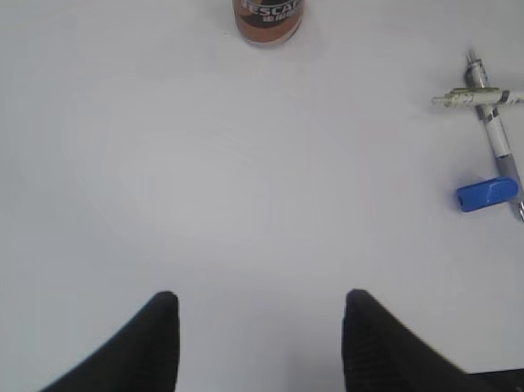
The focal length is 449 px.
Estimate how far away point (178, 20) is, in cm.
39.3
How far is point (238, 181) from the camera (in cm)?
37.7
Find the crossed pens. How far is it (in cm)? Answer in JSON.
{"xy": [490, 95], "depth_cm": 36.2}
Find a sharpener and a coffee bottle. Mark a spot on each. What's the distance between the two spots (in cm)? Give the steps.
Sharpener: at (487, 194), depth ≈ 33.7 cm
Coffee bottle: at (270, 15), depth ≈ 33.7 cm
Gap across the image ≈ 20.9 cm
Depth gap = 33.7 − 33.7 = 0.0 cm
Distance = √(gap across the image² + depth gap²) = √(20.9² + 0.0²) = 20.9 cm
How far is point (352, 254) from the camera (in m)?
0.37
